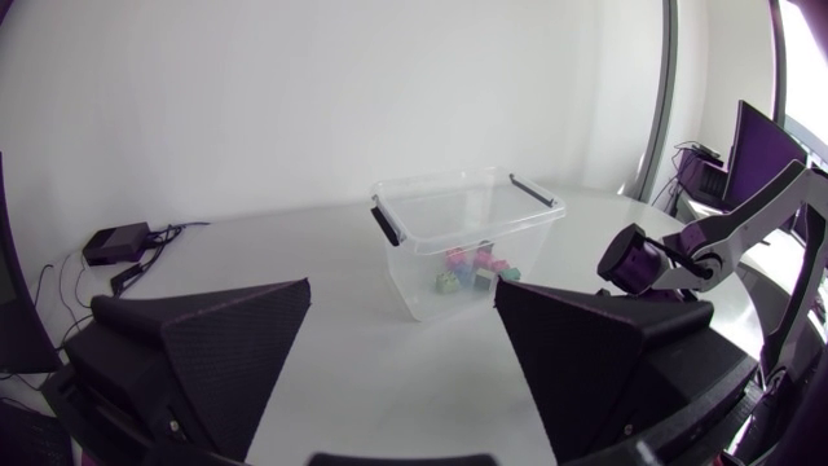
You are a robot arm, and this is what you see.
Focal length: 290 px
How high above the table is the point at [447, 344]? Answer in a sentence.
Measured up from the table, the point at [447, 344] is at 0.0 in.
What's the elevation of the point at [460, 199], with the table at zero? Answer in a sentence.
Measured up from the table, the point at [460, 199] is at 4.9 in.
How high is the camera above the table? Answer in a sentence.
The lens's height over the table is 14.8 in.
